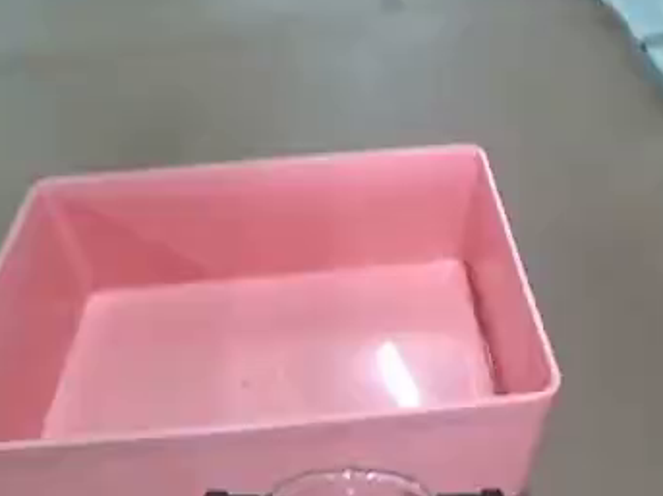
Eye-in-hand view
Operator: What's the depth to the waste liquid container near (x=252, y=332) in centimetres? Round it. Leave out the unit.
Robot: 55
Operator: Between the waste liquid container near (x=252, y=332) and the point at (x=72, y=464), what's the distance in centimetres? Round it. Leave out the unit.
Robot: 20
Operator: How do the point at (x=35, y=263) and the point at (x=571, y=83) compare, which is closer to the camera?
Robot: point at (x=35, y=263)
